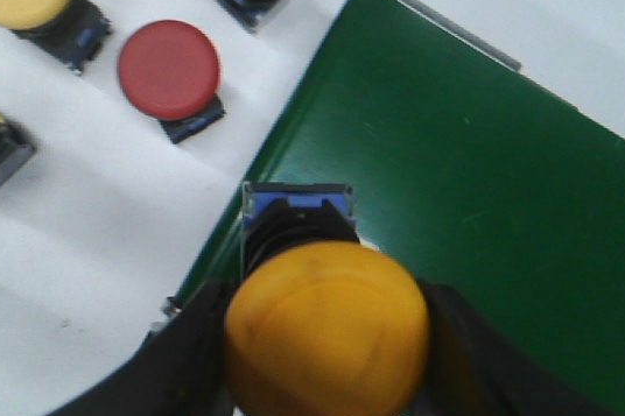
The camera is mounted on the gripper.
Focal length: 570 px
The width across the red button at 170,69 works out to 3.8 cm.
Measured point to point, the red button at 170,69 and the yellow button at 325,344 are 15.1 cm apart.
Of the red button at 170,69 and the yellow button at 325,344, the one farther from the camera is the red button.
